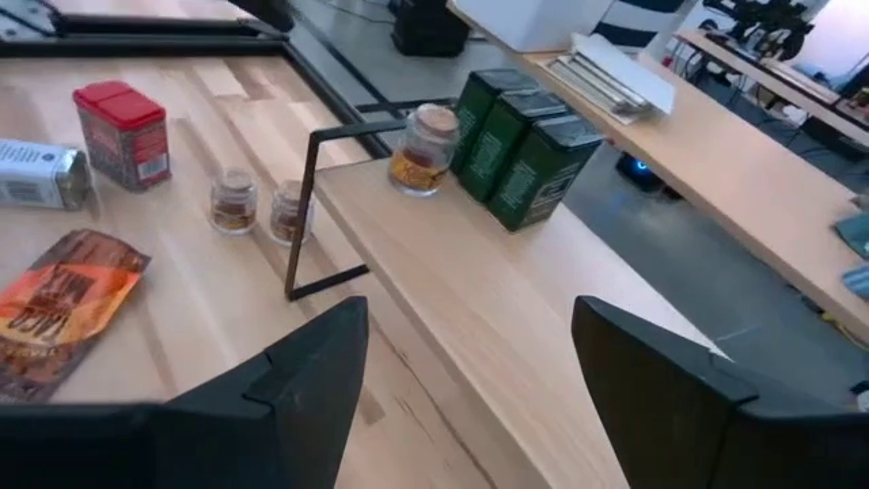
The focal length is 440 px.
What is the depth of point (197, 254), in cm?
40.6
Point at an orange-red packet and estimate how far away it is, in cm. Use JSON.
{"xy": [61, 300], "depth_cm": 32.4}
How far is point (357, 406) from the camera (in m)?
0.360
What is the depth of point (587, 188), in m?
2.398
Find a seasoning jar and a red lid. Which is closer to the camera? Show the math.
Seasoning jar: at (424, 154), depth ≈ 30.8 cm
Red lid: at (110, 99), depth ≈ 39.0 cm
Comparison: 30.8 < 39.0
Closer: seasoning jar
